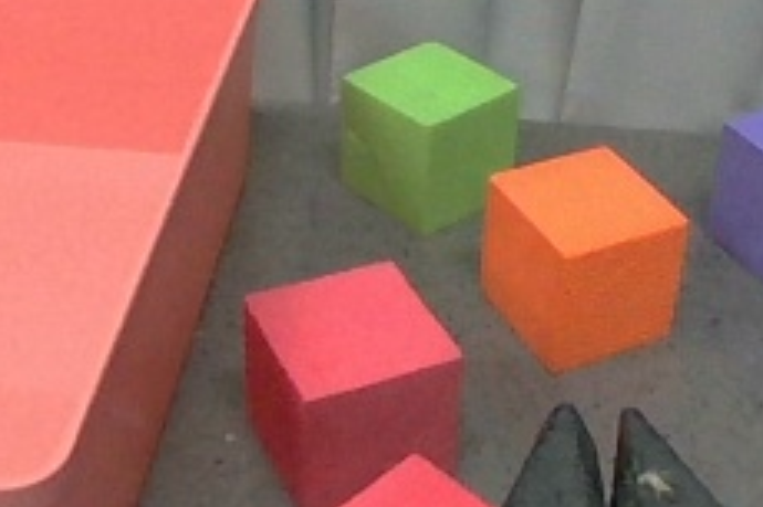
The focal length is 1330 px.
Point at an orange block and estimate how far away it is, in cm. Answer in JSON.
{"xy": [585, 243], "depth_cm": 51.5}
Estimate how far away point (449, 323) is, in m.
0.57
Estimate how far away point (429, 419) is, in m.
0.46
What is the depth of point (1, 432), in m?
0.49
